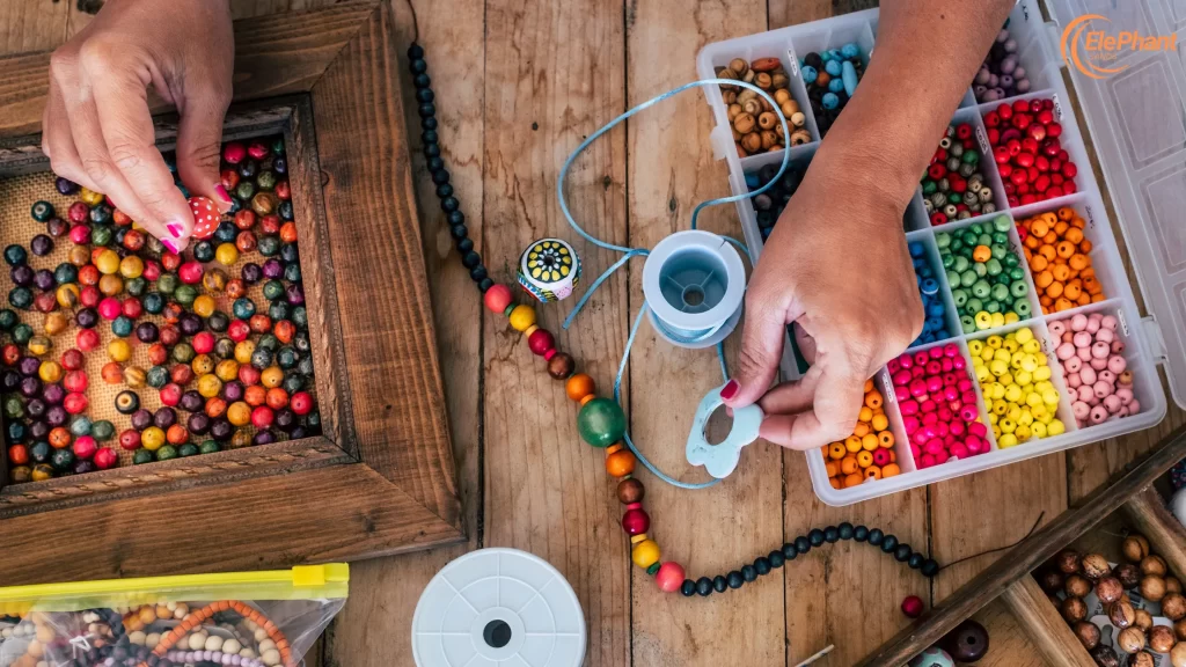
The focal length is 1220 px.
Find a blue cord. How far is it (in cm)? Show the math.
Location: (642, 253)
Opposite edges: (635, 456), (681, 86)
Size in pixels = sqrt((681 - 635)^2 + (456 - 86)^2) = 373 px
Real size: about 22.5 cm
Depth = focal length * real size / size in pixels = 1220 * 22.5 / 373 = 73.6 cm
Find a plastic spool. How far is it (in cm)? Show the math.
Location: (498, 614)
Opposite edges: (412, 616), (583, 614)
Size in pixels = sqrt((583 - 412)^2 + (616 - 614)^2) = 171 px
Real size: about 9.1 cm
Depth = focal length * real size / size in pixels = 1220 * 9.1 / 171 = 64.9 cm
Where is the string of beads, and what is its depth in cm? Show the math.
Location: (607, 413)
Opposite edges: (408, 52), (759, 574)
Size in pixels = sqrt((759 - 408)^2 + (574 - 52)^2) = 629 px
Real size: about 36.5 cm
Depth = focal length * real size / size in pixels = 1220 * 36.5 / 629 = 70.8 cm
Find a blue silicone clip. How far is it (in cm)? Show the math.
Location: (731, 444)
Opposite edges: (704, 469), (746, 407)
Size in pixels = sqrt((746 - 704)^2 + (469 - 407)^2) = 75 px
Real size: about 4.2 cm
Depth = focal length * real size / size in pixels = 1220 * 4.2 / 75 = 68.3 cm
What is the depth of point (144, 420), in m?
0.694
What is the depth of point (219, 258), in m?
0.710
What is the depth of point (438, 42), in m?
0.769
